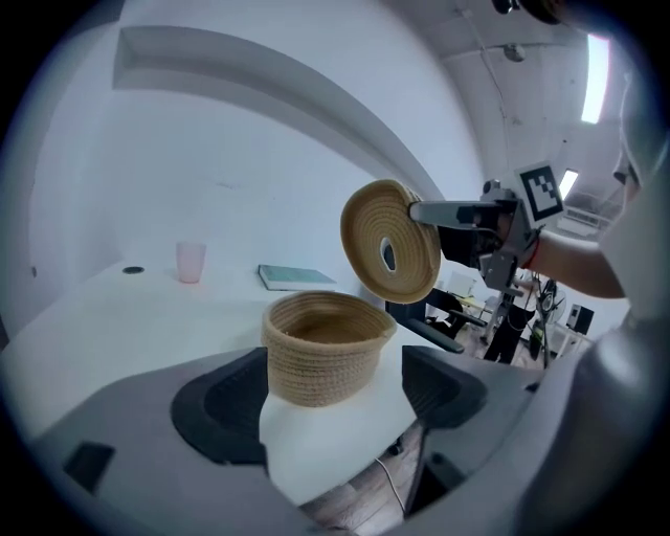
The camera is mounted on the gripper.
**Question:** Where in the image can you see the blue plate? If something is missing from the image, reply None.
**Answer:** None

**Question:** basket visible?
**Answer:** yep

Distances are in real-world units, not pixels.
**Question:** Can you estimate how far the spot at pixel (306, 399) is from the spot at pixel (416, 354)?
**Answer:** Roughly 14.6 cm in a straight line.

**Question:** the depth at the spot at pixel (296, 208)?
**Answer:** Maybe 59.1 cm.

